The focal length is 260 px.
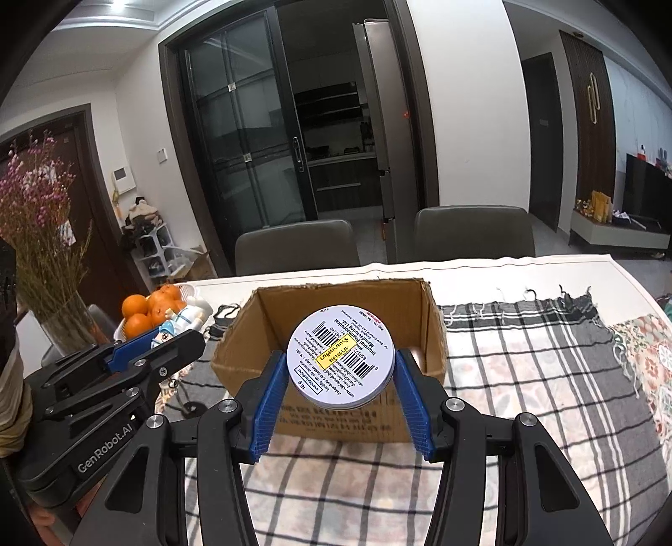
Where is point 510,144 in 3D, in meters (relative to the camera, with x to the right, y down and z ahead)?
(0.941, -0.798, 1.028)

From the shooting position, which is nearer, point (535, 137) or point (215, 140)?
point (215, 140)

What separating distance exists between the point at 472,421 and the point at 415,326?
0.290 meters

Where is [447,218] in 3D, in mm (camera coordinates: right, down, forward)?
(295, -194, 647)

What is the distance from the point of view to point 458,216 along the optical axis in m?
0.642

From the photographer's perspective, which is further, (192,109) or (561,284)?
(192,109)

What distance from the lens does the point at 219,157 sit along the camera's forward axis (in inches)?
55.74

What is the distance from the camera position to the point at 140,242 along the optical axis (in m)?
1.487

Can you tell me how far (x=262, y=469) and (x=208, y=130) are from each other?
1817mm

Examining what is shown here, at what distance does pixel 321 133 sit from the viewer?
10.205 ft

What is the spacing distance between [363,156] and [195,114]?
2192 millimetres

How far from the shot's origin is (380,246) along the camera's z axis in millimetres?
2378

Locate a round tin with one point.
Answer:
[340,361]

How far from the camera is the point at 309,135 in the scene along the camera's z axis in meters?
3.138

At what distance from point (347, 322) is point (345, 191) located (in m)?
3.370

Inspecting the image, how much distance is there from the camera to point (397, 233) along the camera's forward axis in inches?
67.78

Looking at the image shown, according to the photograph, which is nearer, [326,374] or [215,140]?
[326,374]

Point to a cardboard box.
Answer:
(335, 299)

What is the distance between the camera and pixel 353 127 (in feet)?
9.857
